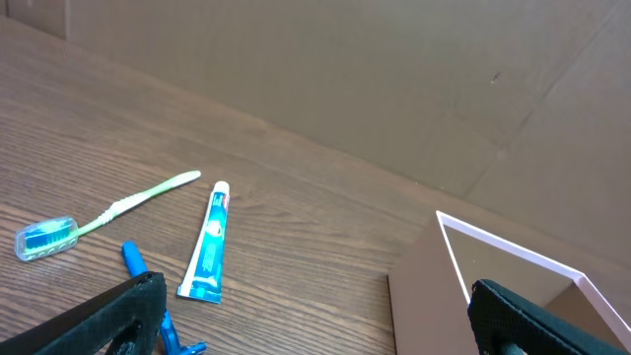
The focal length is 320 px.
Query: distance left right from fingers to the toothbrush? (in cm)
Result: left 19.9
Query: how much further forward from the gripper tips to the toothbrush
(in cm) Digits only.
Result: 11.9
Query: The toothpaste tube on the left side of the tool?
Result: yes
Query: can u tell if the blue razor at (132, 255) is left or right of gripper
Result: left
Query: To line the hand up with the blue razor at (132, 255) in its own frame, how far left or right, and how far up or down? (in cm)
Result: left 14.6, down 9.5
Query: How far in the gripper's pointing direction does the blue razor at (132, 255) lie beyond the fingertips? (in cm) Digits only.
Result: 12.9
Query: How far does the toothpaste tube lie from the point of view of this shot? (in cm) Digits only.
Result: 25.9
